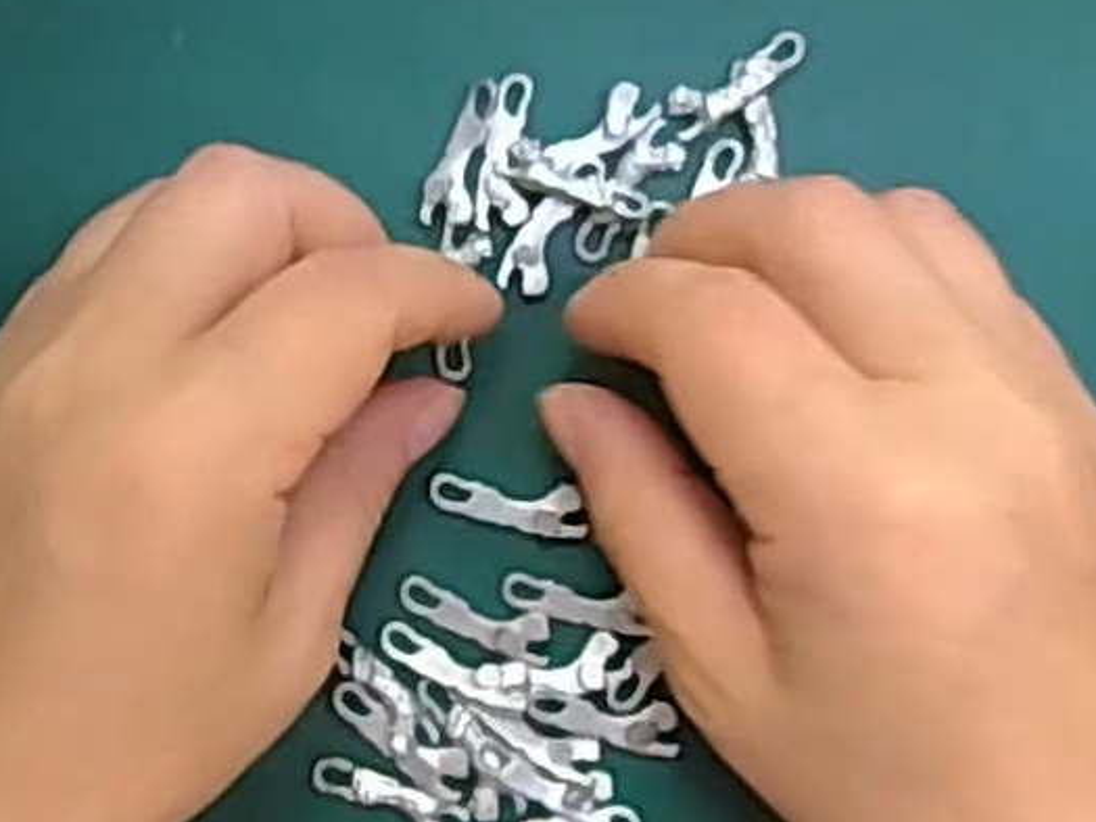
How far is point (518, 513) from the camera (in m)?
0.28
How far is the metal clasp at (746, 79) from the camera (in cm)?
28.3
